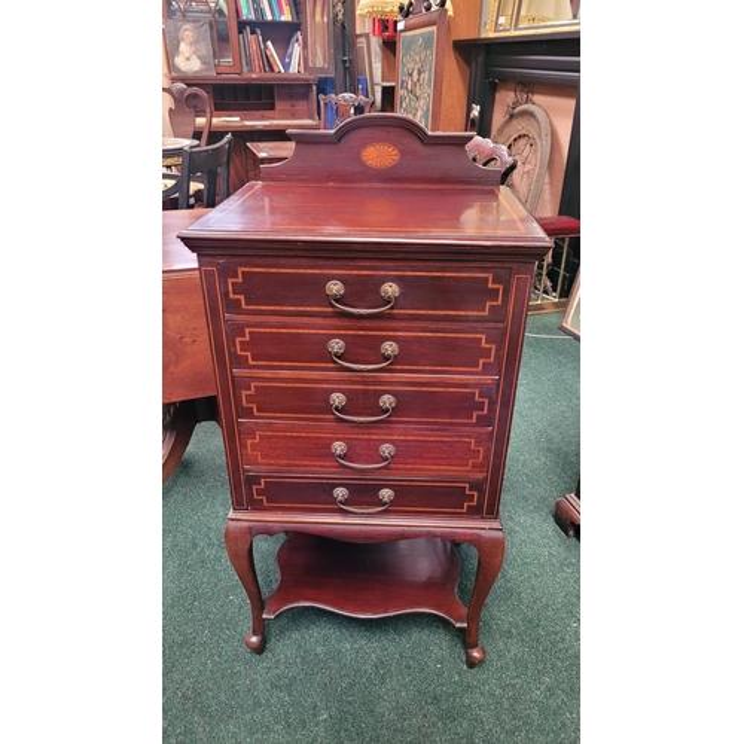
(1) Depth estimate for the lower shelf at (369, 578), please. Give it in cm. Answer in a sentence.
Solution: From the viewpoint of this photo, the lower shelf at (369, 578) is 148.4 centimeters away.
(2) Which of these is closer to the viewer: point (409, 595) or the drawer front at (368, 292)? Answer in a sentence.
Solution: In the depth comparison of point (409, 595) and the drawer front at (368, 292), the closer one is the drawer front at (368, 292).
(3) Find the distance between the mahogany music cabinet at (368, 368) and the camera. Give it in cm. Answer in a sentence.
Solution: Relative to the camera, the mahogany music cabinet at (368, 368) sits at a depth of 108.2 centimeters.
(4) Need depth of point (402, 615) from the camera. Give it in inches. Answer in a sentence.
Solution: Point (402, 615) sits 58.1 inches from the camera.
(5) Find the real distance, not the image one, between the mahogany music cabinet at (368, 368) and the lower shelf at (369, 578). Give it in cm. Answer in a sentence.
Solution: The estimated distance from the lower shelf at (369, 578) to the mahogany music cabinet at (368, 368) is 59.7 centimeters.
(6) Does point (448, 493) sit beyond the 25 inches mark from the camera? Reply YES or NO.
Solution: YES
